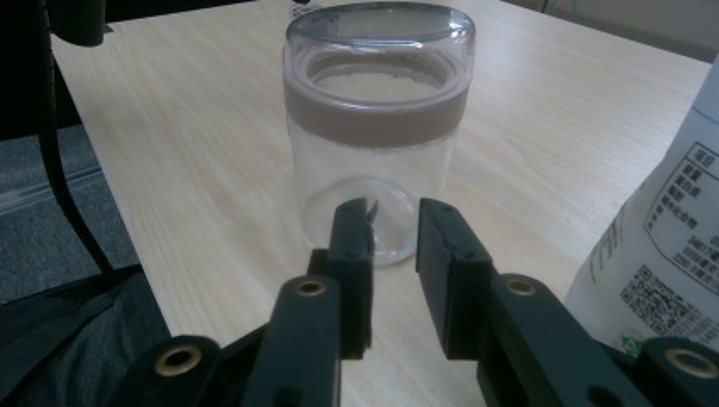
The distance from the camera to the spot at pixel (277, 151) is 27 cm.
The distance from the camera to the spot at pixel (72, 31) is 22 cm.
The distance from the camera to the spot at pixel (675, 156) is 9 cm.
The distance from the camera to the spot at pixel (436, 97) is 14 cm.
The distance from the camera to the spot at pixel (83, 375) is 23 cm.
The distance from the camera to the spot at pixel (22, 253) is 100 cm.
